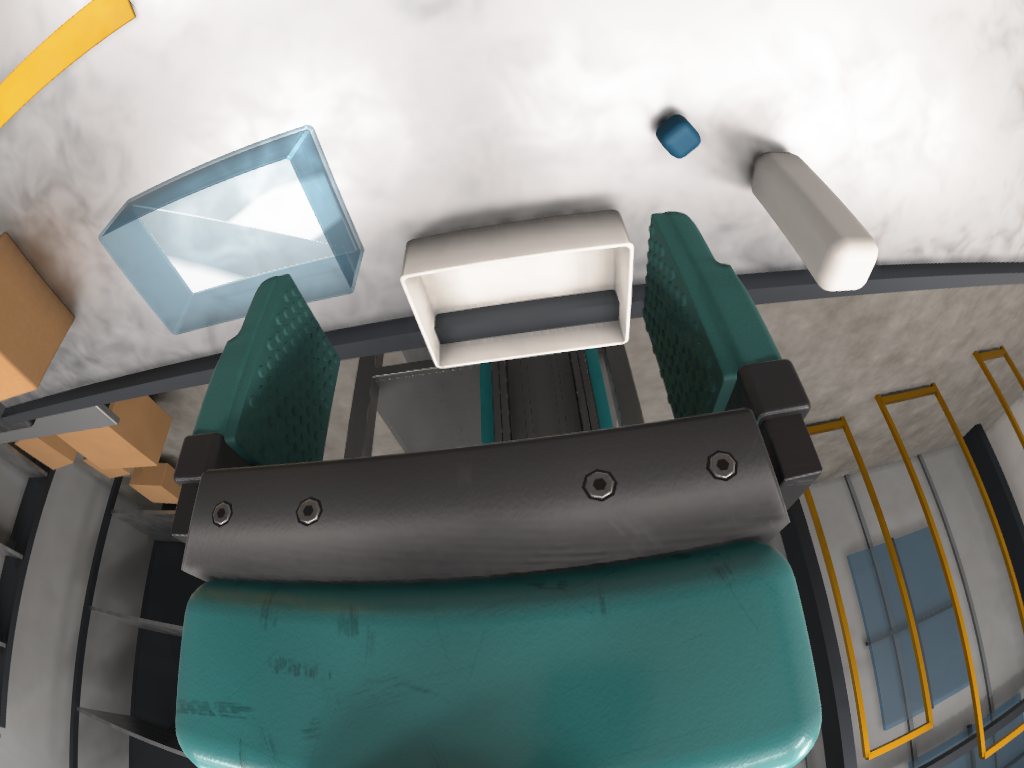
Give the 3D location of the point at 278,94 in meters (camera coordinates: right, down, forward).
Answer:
(-0.181, -0.225, 0.293)

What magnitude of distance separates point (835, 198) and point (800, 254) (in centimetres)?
5.7

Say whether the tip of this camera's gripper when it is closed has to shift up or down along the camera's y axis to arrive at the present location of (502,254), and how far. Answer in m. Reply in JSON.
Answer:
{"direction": "up", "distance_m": 0.082}

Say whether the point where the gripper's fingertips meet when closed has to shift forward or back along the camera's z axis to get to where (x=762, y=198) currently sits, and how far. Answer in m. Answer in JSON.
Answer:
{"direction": "forward", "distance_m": 0.230}

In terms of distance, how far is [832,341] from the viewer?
6.355ft

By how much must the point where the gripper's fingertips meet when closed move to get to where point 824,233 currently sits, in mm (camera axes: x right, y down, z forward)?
(235, -83, 153)

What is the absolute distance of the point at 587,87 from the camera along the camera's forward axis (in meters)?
0.32

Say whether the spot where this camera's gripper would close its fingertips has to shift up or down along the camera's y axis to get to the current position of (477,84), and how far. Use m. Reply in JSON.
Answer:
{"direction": "up", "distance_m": 0.199}

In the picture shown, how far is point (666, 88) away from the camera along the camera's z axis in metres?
0.31

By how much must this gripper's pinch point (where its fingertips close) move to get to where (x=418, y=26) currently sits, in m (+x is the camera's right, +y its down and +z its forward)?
(-0.056, -0.227, 0.139)

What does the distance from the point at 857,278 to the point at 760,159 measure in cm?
14.0

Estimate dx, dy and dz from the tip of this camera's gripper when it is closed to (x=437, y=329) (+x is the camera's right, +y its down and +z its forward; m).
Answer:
(-0.067, -0.031, 0.360)

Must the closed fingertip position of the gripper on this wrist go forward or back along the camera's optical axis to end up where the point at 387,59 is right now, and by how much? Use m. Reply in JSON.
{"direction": "forward", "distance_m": 0.157}

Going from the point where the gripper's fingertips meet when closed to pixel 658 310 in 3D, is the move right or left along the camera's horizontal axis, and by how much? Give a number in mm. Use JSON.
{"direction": "right", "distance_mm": 48}

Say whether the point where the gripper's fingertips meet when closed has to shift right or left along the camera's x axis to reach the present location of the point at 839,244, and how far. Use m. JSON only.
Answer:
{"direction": "right", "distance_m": 0.239}

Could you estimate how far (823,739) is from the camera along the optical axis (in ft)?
7.25

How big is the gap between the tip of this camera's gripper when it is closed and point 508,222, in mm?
311

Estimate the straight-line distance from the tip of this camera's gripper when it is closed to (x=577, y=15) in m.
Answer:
0.28

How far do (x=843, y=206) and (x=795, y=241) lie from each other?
51 mm

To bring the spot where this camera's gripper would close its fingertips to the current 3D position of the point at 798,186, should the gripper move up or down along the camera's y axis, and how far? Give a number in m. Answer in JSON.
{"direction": "up", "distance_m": 0.132}
